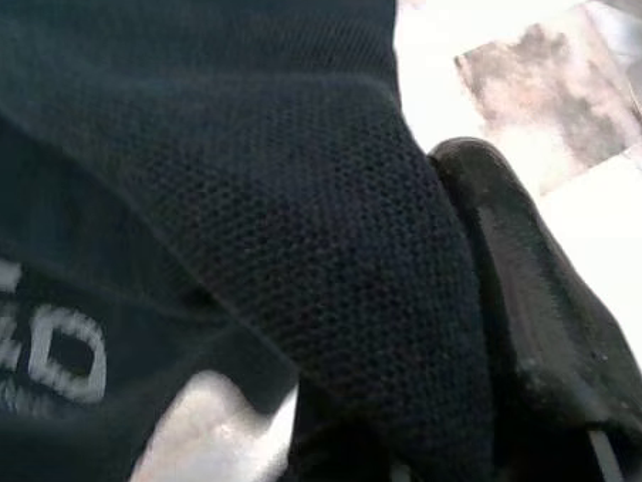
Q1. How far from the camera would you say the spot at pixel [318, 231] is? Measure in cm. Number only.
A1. 5

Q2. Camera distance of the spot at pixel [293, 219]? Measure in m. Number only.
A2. 0.05

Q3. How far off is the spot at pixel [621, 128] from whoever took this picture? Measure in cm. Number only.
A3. 93

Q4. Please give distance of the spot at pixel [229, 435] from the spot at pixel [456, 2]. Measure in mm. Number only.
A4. 857

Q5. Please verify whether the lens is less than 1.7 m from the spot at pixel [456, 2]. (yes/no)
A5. Yes.

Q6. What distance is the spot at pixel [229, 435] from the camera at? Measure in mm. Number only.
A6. 683

